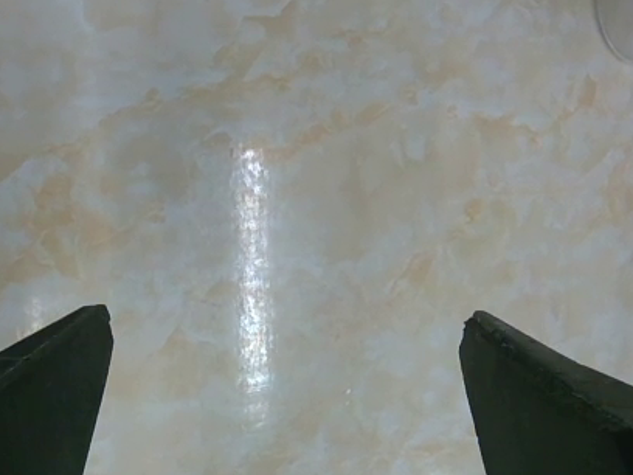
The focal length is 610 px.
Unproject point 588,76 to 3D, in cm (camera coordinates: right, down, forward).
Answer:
(16.8, -9.9, 38.7)

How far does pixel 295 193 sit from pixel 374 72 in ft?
0.247

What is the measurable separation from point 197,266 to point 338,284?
78mm

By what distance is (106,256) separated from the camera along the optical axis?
0.261 meters

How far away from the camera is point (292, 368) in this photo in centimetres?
31.4

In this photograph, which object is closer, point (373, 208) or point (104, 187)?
point (104, 187)

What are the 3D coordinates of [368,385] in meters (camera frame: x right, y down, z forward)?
(0.029, 0.083, 0.339)

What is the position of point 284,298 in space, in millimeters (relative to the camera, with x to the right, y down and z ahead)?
(-16, 31, 306)

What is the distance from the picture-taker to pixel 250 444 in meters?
0.308

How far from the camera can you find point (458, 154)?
347mm

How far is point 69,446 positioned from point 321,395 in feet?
0.712

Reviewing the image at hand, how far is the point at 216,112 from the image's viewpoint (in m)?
0.277

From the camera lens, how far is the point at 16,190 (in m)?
0.241

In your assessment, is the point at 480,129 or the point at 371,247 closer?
the point at 371,247

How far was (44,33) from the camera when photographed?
238mm

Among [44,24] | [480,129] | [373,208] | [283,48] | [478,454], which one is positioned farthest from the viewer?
[478,454]

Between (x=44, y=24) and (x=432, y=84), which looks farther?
(x=432, y=84)

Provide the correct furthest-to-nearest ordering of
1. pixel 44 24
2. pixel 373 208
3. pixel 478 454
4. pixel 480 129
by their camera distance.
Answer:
pixel 478 454 → pixel 480 129 → pixel 373 208 → pixel 44 24

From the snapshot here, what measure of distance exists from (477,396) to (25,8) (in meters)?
0.219

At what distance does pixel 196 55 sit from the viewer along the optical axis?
269 mm

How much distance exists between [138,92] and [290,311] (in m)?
0.129

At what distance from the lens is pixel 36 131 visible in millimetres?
241

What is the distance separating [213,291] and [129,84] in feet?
0.332
